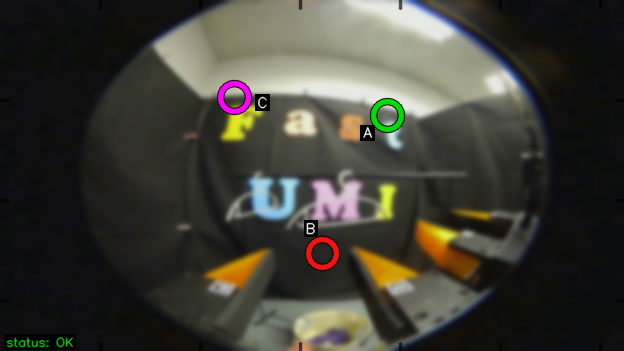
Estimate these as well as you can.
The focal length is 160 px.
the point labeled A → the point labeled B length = 142 cm
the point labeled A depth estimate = 119 cm
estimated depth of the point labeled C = 100 cm
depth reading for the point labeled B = 102 cm
